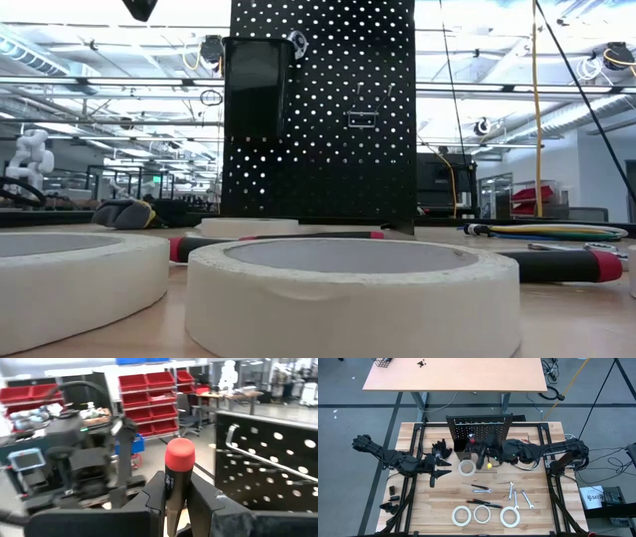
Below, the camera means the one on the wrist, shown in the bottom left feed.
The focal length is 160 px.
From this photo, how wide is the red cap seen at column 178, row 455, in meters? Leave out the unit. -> 0.013
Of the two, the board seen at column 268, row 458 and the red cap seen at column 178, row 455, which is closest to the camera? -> red cap
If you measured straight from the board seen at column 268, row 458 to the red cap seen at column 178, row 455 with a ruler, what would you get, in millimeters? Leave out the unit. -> 144
